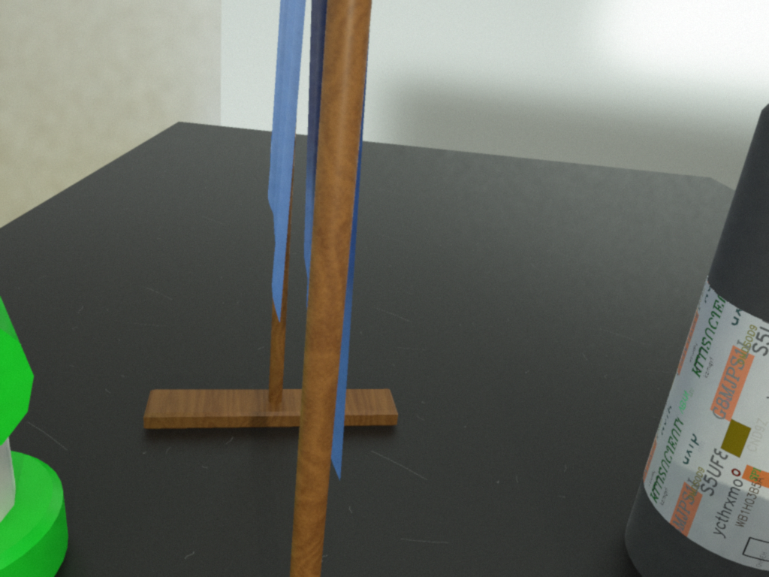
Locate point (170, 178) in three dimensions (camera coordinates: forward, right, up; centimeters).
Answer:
(92.8, -29.9, 15.4)

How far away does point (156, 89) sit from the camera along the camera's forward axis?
152.55 inches

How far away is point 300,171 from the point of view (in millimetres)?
1039

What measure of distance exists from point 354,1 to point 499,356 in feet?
1.47

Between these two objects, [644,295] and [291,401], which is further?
[644,295]

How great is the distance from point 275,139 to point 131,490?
0.22m

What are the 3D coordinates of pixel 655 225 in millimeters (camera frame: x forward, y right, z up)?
(973, 397, 93)

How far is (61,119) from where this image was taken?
315.4cm

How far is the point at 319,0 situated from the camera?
10.83 inches

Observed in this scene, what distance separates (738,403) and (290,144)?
23.0 centimetres

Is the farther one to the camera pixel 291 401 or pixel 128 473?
pixel 291 401

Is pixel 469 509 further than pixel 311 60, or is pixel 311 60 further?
pixel 469 509

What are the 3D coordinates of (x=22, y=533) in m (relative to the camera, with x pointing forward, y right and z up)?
(0.283, -0.155, -0.104)

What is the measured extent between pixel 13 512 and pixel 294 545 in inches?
7.00

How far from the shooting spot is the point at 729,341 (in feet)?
0.94

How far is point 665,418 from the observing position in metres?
0.33

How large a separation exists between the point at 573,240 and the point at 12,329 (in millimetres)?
725

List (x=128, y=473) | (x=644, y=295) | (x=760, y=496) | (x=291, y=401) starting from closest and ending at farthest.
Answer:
(x=760, y=496) < (x=128, y=473) < (x=291, y=401) < (x=644, y=295)

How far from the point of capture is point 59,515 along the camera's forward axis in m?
0.30

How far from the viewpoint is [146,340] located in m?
0.51

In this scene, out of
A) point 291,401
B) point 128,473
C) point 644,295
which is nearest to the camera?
point 128,473

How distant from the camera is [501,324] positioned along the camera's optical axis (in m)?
0.60

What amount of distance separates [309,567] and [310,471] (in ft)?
0.11
